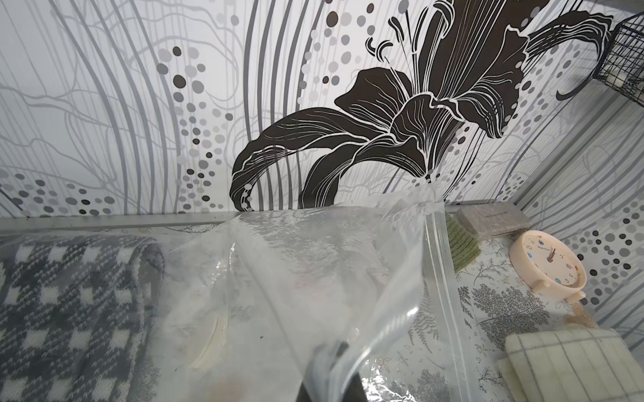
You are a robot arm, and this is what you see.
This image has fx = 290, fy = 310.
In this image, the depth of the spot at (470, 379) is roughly 16.0 inches.
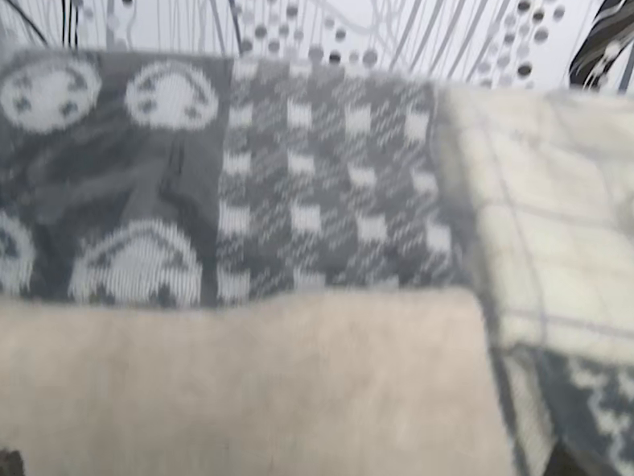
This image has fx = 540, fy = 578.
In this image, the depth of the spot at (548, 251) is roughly 11.3 inches.
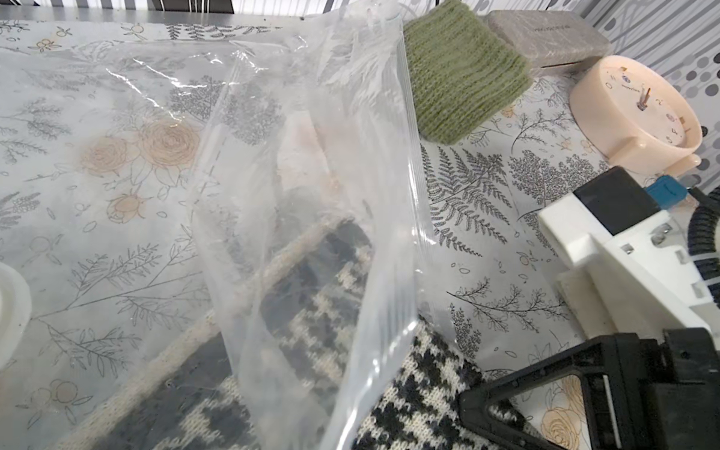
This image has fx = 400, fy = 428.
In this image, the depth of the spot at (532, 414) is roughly 10.8 inches.
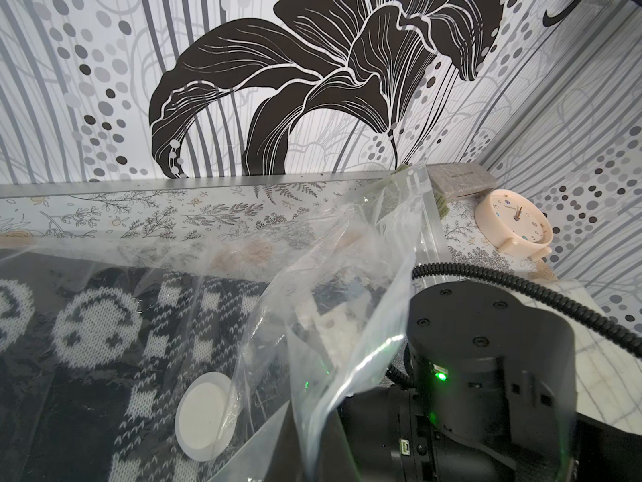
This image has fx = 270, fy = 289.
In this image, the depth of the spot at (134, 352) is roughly 10.0 inches.
